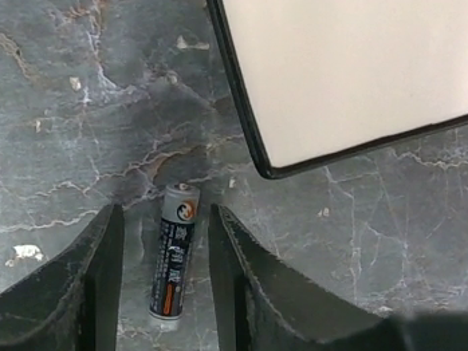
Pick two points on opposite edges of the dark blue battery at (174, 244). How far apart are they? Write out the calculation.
Real span ≈ 3.9 cm
Edges: (164, 317), (183, 183)
Span in the image = √((183 - 164)² + (317 - 183)²) = 135 px
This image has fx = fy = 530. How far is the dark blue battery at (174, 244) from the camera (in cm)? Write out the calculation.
Distance from the camera = focal length × real span / span in the image = 530 × 3.9 / 135 = 15.3 cm
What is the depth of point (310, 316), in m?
0.074
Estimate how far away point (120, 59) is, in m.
0.146
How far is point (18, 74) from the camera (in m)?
0.144
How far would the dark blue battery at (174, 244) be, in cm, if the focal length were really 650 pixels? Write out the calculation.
Distance from the camera = focal length × real span / span in the image = 650 × 3.9 / 135 = 18.8 cm
